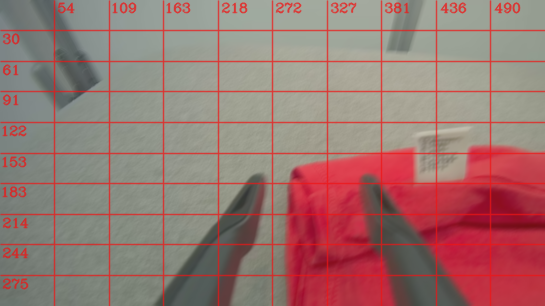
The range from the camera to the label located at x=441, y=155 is 12cm.
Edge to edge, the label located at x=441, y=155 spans 3cm.
